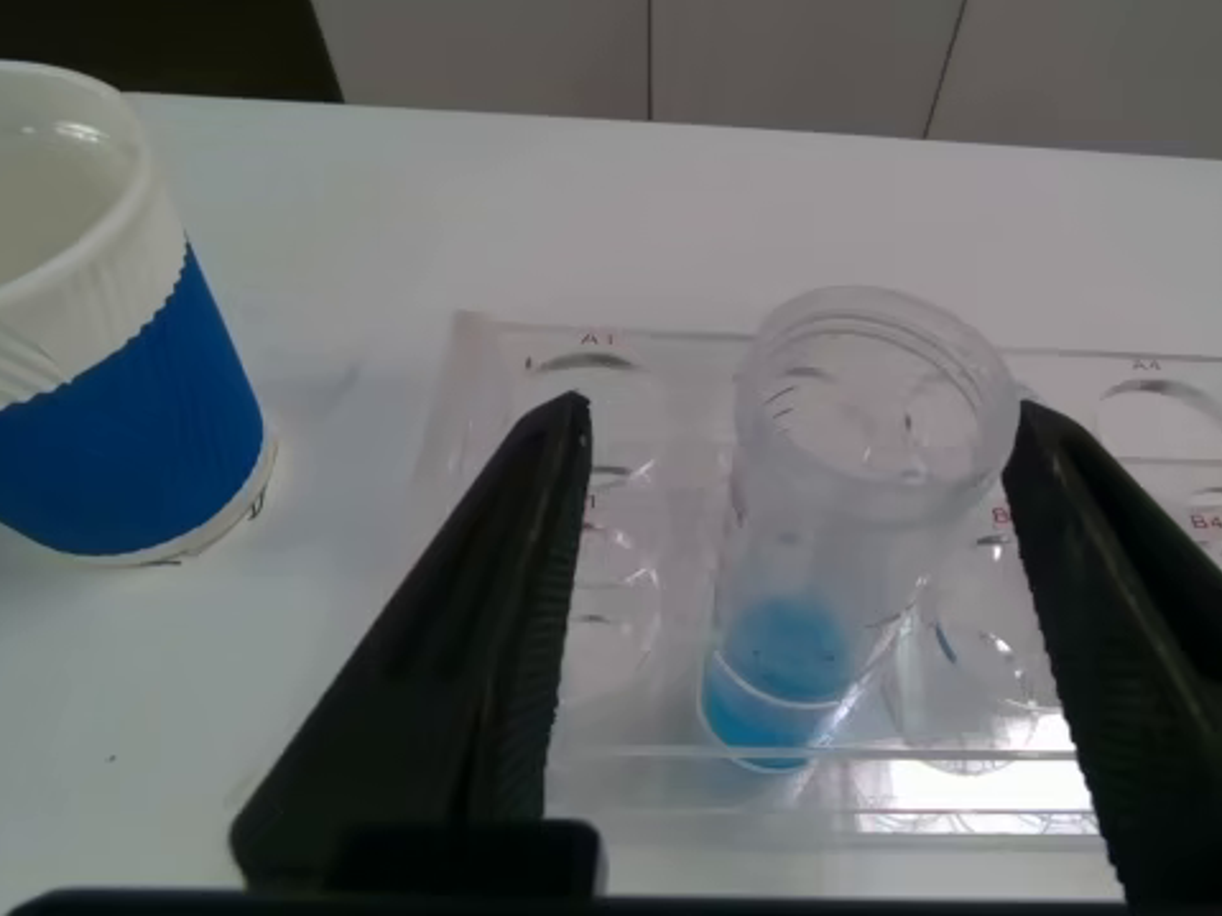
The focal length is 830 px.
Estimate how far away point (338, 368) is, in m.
0.241
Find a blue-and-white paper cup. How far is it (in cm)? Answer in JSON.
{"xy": [95, 440], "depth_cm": 16.3}
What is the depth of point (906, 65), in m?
1.083
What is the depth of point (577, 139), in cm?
30.9
